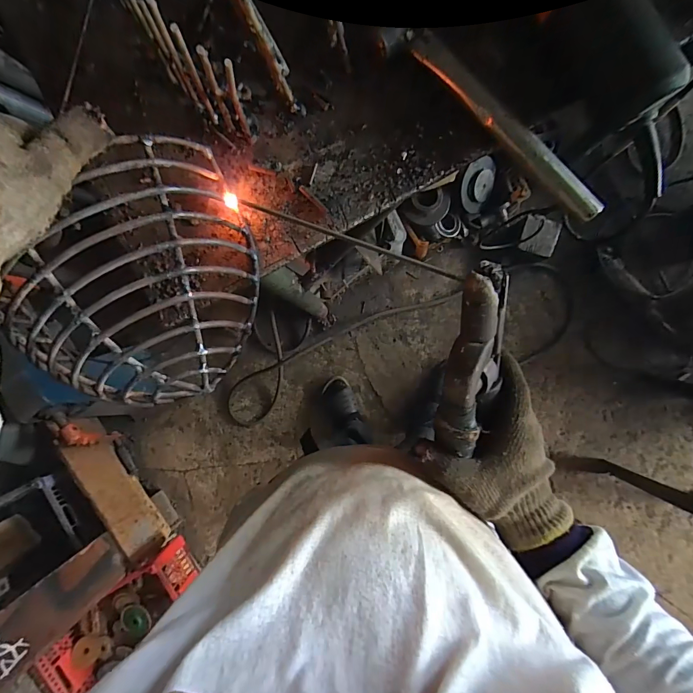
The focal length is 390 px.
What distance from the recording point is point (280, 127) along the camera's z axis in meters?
0.358

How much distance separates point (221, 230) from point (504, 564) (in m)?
0.361

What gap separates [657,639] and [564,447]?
1.040 m

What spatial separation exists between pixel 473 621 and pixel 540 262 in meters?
1.147

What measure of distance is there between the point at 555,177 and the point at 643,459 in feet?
4.057

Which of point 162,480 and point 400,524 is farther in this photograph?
point 162,480

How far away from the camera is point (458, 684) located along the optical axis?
7.65 inches

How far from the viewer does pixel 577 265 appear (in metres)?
1.136

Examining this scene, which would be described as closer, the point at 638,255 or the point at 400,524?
the point at 400,524

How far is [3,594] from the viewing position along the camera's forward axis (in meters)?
1.102

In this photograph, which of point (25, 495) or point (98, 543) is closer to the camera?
point (98, 543)

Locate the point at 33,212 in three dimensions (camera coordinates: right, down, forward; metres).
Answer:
(-0.190, -0.081, 0.238)

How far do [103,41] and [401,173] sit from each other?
310mm

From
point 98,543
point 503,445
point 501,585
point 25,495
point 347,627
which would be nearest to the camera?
point 347,627

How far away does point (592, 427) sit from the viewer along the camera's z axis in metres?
1.202

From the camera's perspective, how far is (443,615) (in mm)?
233

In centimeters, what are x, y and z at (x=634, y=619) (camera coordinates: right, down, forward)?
(21.4, 20.3, 29.0)

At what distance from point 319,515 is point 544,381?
113.1cm

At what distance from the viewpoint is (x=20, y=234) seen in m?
0.237

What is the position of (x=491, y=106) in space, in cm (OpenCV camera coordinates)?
(12.0, -19.8, 32.2)

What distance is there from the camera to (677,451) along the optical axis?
1.192m

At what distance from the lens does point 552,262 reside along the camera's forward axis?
3.831ft

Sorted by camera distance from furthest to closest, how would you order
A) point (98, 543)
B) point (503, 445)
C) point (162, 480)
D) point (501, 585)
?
point (162, 480)
point (98, 543)
point (503, 445)
point (501, 585)
